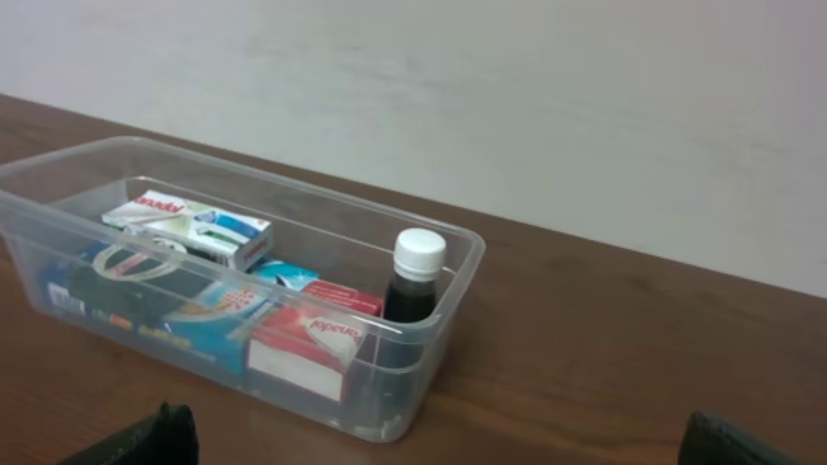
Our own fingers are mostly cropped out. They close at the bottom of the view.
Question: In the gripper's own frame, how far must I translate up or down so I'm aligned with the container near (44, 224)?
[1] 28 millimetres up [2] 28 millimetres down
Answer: 2

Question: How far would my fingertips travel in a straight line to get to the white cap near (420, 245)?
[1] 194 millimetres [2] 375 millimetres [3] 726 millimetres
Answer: 1

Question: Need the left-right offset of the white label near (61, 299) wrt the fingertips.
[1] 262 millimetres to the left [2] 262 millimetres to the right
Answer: 1

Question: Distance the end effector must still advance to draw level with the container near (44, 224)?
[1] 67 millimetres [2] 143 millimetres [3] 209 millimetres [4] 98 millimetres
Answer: 3

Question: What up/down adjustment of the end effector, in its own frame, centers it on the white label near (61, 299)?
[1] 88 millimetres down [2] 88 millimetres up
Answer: 1

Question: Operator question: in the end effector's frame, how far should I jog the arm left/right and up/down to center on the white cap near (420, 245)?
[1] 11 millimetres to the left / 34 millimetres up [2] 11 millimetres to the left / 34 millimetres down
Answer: 2

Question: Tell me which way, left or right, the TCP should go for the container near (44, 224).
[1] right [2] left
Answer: 2

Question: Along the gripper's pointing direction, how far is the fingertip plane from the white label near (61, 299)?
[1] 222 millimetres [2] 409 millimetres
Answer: 1

